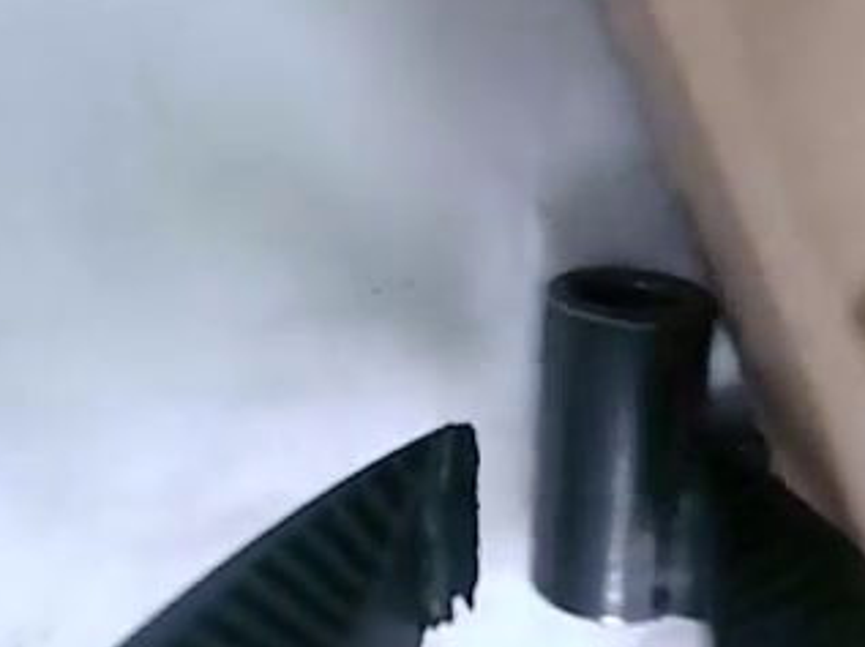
- the short black sleeve at (x=620, y=440) width (real) (m): 0.016
- the short black sleeve at (x=620, y=440) major axis length (m): 0.033
